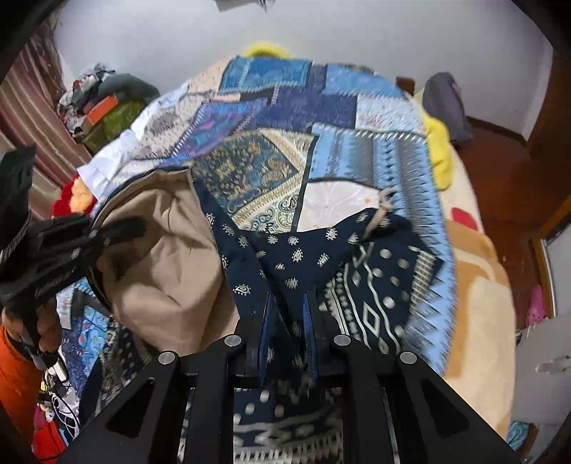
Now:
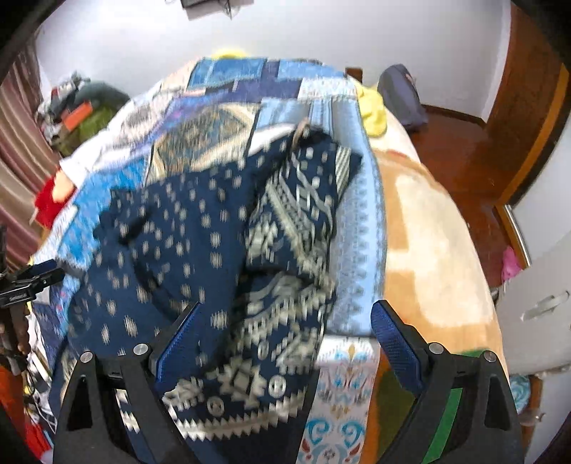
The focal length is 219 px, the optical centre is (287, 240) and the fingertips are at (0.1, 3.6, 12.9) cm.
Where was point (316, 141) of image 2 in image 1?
[392, 229]
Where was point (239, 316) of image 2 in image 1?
[290, 435]
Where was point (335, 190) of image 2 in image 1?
[407, 311]
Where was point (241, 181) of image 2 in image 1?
[295, 286]
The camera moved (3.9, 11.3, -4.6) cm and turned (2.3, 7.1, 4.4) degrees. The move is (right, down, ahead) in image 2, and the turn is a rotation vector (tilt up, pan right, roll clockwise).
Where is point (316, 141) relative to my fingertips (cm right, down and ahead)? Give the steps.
Same point in image 1: (392, 229)
Lens distortion: too large to triangulate
Estimated depth ≈ 23.9 cm
Right of the camera ≈ 3.5 cm
Down from the camera ≈ -11.7 cm
From the fingertips = (right, down, depth) - fingertips = (3.5, -11.7, 23.9) - (0.1, 3.6, 12.9) = (3.4, -15.3, 11.0) cm
Between the fingers? no
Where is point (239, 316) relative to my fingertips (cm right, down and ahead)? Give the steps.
Same point in image 1: (290, 435)
Lens distortion: too large to triangulate
Estimated depth ≈ 16.8 cm
Right of the camera ≈ -3.9 cm
Down from the camera ≈ 6.2 cm
From the fingertips = (right, down, depth) - fingertips = (-3.9, 6.2, 16.8) - (0.1, 3.6, 12.9) = (-4.0, 2.6, 3.9) cm
Between the fingers? no
